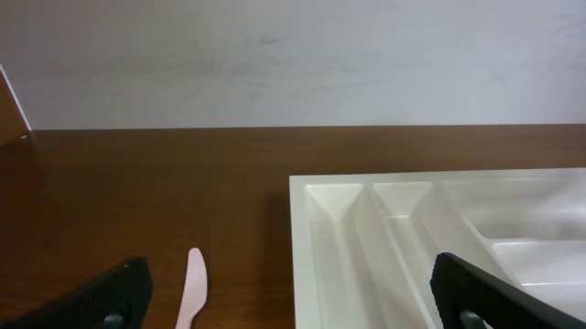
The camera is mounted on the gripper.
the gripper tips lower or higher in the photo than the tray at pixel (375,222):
lower
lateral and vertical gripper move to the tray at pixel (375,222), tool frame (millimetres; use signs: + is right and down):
(+87, +121)
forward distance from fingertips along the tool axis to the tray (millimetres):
186
